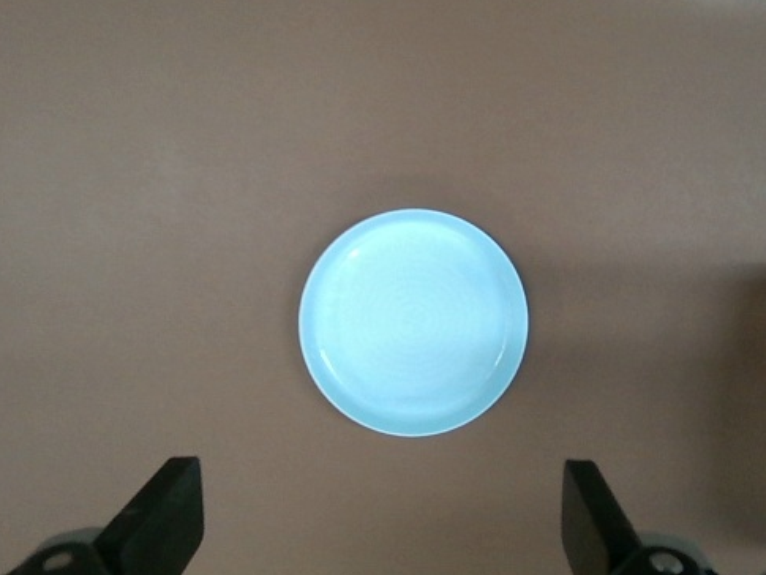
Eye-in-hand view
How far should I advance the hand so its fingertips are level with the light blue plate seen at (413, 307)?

34.7 centimeters

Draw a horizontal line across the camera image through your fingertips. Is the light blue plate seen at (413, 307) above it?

yes

